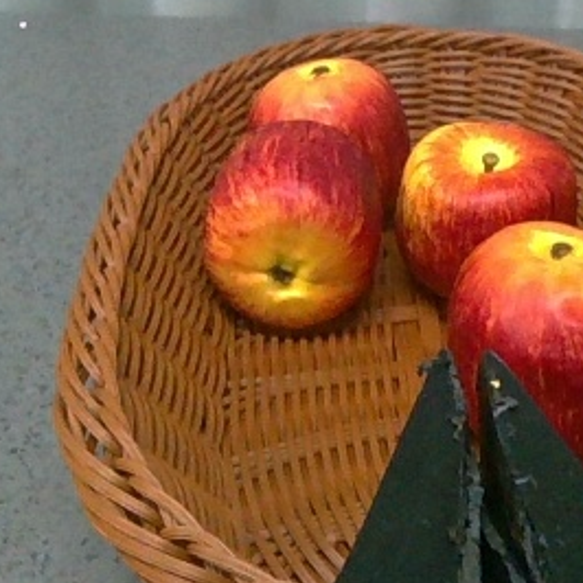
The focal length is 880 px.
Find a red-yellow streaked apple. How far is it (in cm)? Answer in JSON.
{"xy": [474, 178], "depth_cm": 31.8}
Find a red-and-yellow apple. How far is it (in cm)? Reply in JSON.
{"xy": [553, 299], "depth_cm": 25.1}
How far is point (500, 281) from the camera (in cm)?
25.9
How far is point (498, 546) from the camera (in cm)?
7.7
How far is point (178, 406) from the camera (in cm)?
26.2
